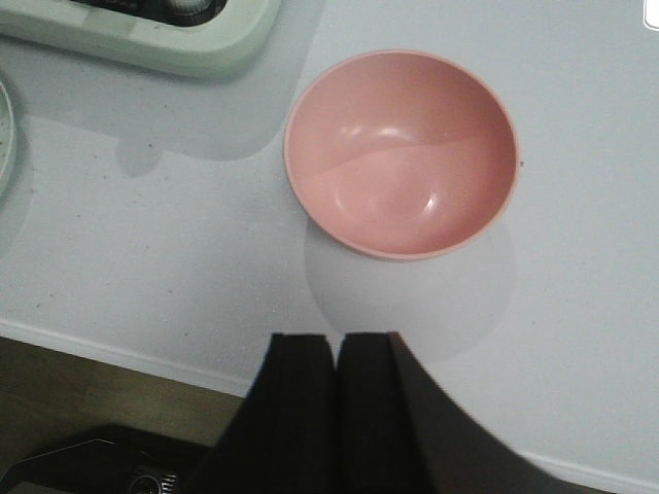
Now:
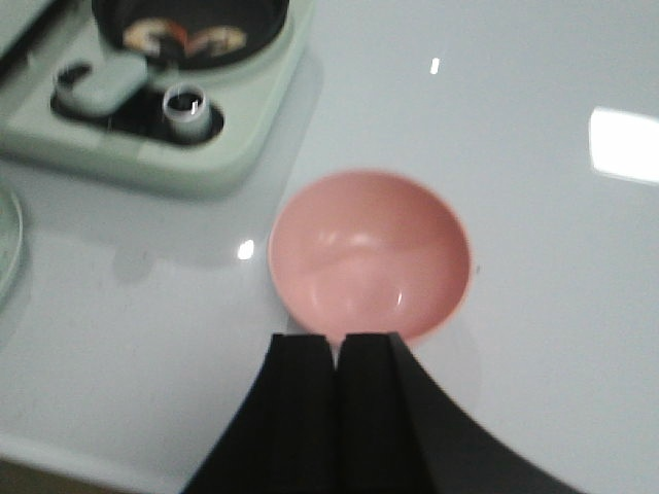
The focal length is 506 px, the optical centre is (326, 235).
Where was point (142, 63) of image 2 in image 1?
out of view
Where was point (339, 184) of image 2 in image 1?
[366, 65]
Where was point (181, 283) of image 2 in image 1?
[192, 178]
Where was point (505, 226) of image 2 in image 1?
[553, 114]
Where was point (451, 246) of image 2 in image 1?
[493, 141]
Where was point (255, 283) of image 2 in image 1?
[272, 179]
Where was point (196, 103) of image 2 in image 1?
out of view
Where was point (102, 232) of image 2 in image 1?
[101, 118]
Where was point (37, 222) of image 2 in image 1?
[29, 107]
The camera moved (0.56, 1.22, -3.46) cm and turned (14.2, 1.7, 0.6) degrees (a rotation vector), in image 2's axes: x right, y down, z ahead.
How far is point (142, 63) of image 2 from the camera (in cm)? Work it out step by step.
Same point in image 1: out of view, so can't triangulate
Estimated depth ≈ 37.3 cm
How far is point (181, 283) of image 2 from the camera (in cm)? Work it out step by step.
Same point in image 1: (192, 178)
Lens distortion: small
Corrected for the turn = (192, 178) rotated by (-14.2, -1.7, -0.6) degrees = (175, 306)
Shift in y = 306 − 283 = 23 px
Pixels from centre = 306 − 235 = 71 px
Depth = (focal length × move down − pixels from centre × move ahead) / shift = (506 × 1.22 − 71 × (-3.46)) / 23 = (617.32 − (-245.66)) / 23 = 862.98 / 23 = 37.5 cm
